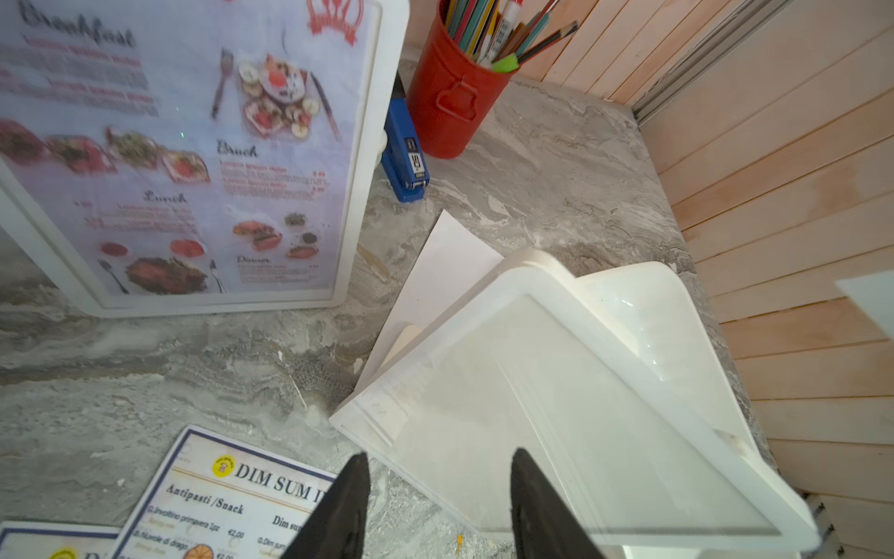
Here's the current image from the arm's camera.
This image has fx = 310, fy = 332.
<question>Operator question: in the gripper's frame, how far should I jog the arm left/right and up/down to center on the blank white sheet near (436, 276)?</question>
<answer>0.1in to the left, 2.0in down</answer>
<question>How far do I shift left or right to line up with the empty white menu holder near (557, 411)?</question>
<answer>2.0in to the right</answer>
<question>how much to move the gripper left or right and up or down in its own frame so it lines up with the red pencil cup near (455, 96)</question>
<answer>0.6in to the right, 4.1in up</answer>
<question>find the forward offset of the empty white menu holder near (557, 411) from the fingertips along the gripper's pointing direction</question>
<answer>1.4in</answer>
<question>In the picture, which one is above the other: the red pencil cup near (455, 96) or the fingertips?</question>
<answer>the red pencil cup near (455, 96)</answer>
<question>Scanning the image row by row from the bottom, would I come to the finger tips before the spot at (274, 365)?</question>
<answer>yes</answer>
